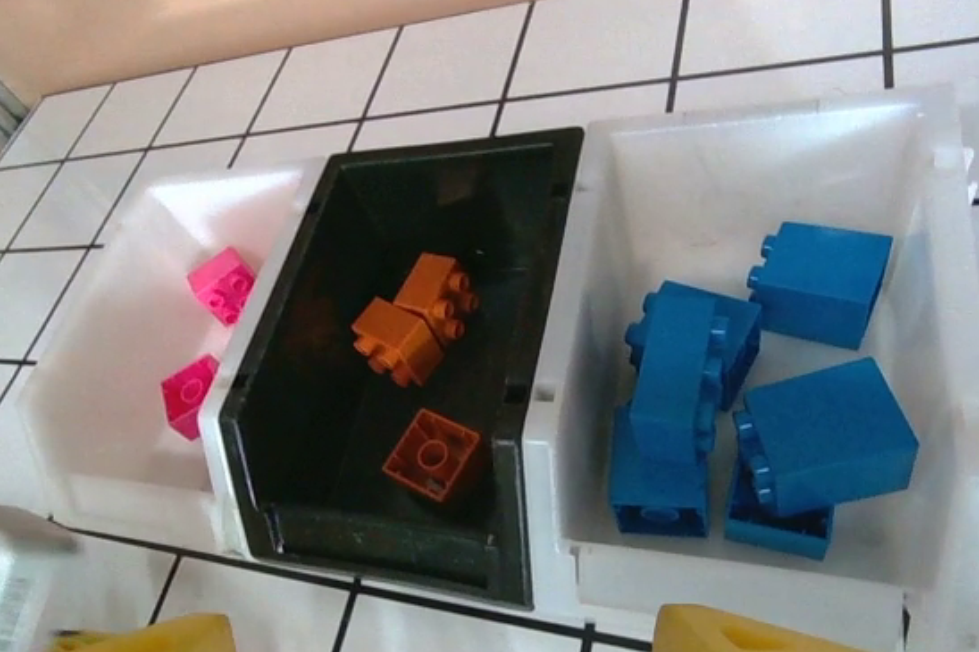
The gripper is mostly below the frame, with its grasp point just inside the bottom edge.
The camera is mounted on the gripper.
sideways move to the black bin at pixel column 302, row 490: Left: 55 mm.
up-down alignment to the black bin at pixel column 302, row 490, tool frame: Down: 103 mm.
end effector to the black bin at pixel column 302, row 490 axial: 185 mm.
